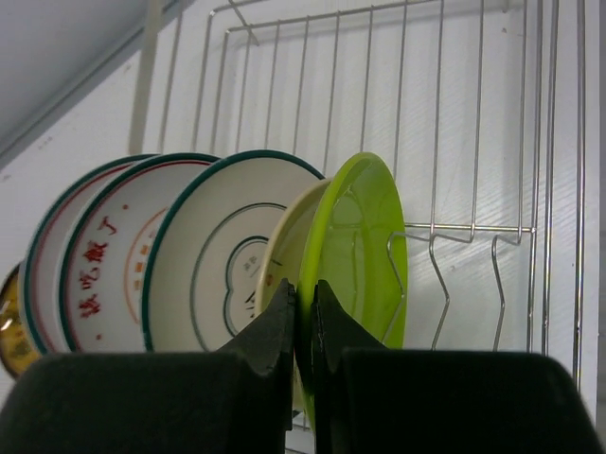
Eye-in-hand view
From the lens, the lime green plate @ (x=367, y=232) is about 21.4 cm away.
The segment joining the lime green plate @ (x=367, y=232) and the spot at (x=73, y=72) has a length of 46.2 cm.
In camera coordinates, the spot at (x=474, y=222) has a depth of 28.3 cm.
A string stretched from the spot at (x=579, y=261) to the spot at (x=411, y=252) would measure 11.4 cm.
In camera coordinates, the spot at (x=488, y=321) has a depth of 27.1 cm.
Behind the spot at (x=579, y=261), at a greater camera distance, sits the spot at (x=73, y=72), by 21.0 cm.
